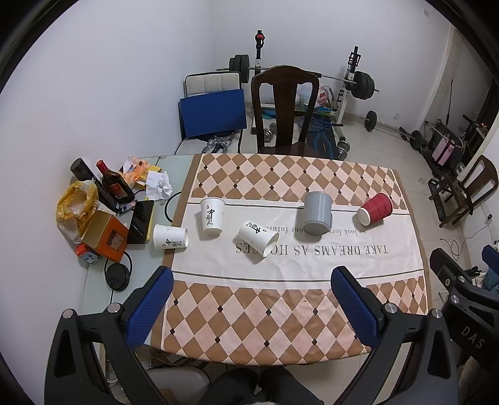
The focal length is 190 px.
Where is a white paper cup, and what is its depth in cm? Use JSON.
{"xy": [212, 216], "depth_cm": 51.7}
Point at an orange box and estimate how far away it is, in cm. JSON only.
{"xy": [106, 238], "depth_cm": 43.1}
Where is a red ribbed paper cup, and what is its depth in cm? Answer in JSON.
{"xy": [374, 209], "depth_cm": 51.7}
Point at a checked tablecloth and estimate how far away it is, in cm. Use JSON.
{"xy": [281, 315], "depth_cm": 43.2}
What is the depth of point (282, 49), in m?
1.578
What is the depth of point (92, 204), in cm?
44.3
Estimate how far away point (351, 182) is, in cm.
66.0
